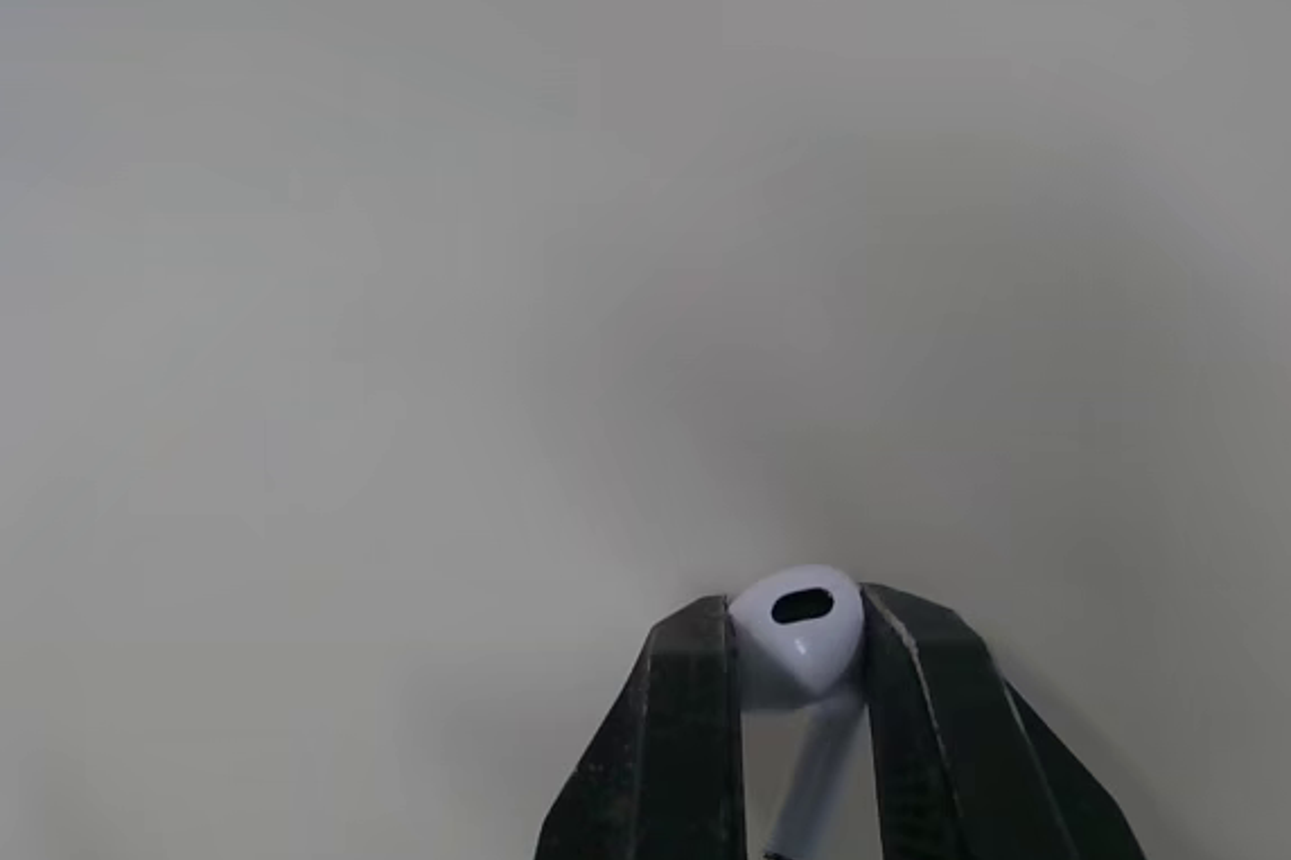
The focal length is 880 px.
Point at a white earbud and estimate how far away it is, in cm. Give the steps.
Location: (800, 619)
Edges: (791, 570), (823, 832)
Apparent size = sqrt((823 - 791)^2 + (832 - 570)^2) = 264 px
Physical size ≈ 3.1 cm
Distance from the camera = focal length * physical size / apparent size = 880 * 3.1 / 264 = 10.3 cm
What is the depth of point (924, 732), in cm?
7.2
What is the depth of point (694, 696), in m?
0.074
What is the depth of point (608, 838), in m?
0.065
